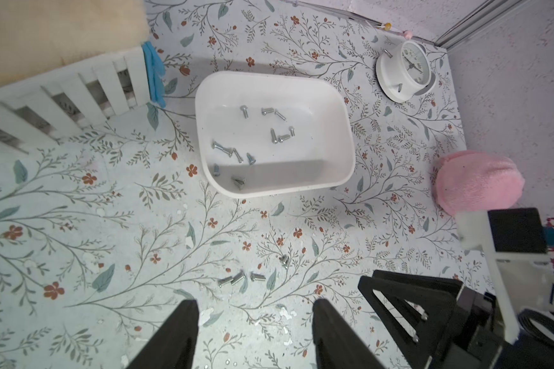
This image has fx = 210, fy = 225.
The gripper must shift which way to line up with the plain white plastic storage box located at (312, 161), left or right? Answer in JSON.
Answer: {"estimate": "right"}
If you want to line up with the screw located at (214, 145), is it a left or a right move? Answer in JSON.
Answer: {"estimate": "left"}
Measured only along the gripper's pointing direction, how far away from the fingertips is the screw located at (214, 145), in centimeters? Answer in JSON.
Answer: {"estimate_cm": 25.4}
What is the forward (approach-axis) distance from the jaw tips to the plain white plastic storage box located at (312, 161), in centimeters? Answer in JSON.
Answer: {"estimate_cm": 29.7}
